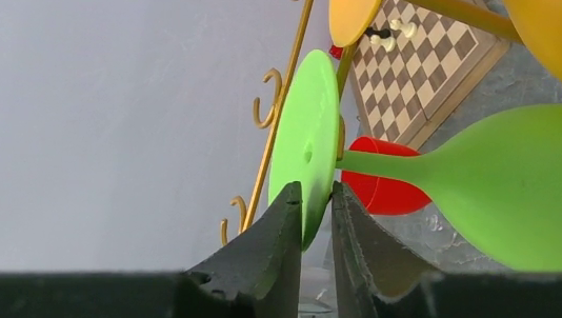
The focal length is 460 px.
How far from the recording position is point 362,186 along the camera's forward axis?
49.7 centimetres

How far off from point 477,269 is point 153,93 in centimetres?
57.4

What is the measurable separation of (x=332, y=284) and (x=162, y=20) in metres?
0.549

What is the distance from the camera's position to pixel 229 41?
0.808 meters

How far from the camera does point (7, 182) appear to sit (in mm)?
752

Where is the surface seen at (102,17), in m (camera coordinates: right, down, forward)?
(-0.282, -0.226, 0.739)

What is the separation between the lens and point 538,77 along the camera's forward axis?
474 mm

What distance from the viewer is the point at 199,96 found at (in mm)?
813

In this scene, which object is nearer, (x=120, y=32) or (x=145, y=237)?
(x=120, y=32)

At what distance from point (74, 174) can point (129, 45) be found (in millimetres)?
230

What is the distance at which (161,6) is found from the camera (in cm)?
76.2

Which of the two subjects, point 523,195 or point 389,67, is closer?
point 523,195

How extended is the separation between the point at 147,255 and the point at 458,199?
76.3cm

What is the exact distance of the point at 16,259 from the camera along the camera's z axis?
2.559ft

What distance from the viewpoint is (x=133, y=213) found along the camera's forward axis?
82.2 cm

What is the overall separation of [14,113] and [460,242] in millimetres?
681

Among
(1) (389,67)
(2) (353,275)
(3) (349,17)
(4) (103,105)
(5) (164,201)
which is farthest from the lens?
(5) (164,201)

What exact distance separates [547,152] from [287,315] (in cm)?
12.1

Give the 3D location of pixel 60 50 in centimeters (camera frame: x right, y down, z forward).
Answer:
(-34.2, -17.1, 73.2)

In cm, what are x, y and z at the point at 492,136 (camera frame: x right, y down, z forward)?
(8.0, -0.9, 16.6)

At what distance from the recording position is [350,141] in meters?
0.899

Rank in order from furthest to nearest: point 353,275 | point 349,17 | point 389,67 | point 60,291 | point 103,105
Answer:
point 103,105 → point 389,67 → point 349,17 → point 353,275 → point 60,291

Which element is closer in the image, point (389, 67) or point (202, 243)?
point (389, 67)
